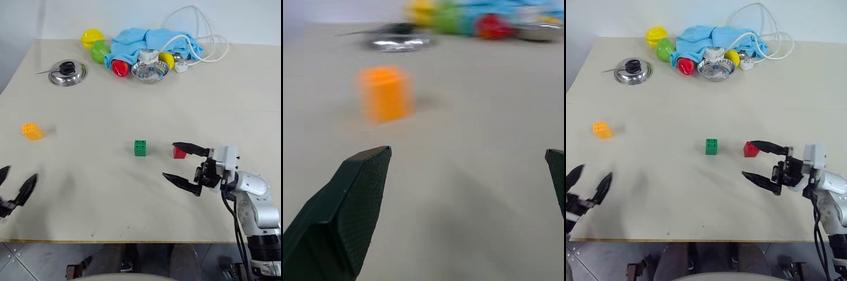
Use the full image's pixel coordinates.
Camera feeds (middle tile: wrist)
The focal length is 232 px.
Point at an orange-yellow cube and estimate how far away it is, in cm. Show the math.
Position in the image: (386, 94)
Endpoints: (380, 67), (392, 120)
Size in the image = √((392 - 380)² + (120 - 67)²) = 54 px
Real size ≈ 5.3 cm
Depth = focal length × real size / size in the image = 232 × 5.3 / 54 = 22.8 cm
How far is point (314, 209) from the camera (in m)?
0.059
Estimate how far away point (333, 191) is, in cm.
6.3
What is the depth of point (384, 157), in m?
0.094
